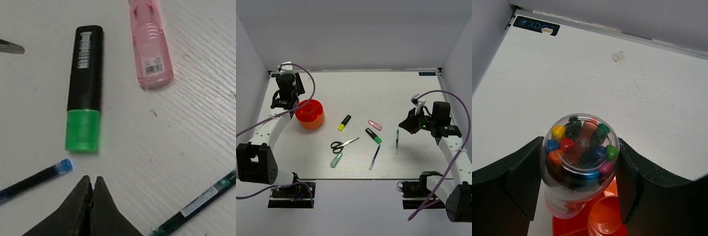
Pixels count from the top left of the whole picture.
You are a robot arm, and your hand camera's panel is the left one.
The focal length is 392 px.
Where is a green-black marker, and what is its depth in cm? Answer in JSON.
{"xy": [83, 87], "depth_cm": 31.2}
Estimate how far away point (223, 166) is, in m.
0.28
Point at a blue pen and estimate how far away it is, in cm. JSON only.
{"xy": [4, 197], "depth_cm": 32.9}
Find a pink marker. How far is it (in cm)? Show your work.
Position in the image: (148, 36)
Opposite edges: (132, 39), (165, 34)
Apparent span = √((165 − 132)² + (39 − 34)²) = 33 px
Physical span ≈ 2.6 cm
Distance = focal length × physical span ÷ apparent span = 392 × 2.6 ÷ 33 = 30.9 cm
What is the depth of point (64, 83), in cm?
33.4
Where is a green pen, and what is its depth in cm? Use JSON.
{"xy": [203, 201], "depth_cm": 27.6}
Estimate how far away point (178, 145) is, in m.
0.29
